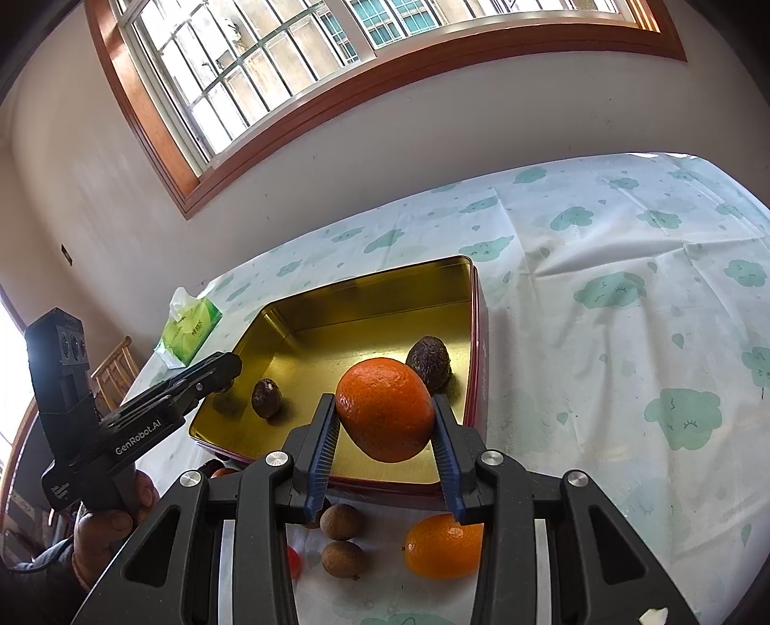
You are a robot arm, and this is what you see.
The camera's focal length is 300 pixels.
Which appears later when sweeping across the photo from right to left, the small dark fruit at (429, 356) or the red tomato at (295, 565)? the red tomato
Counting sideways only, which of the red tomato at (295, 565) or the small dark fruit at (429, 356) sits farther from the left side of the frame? the small dark fruit
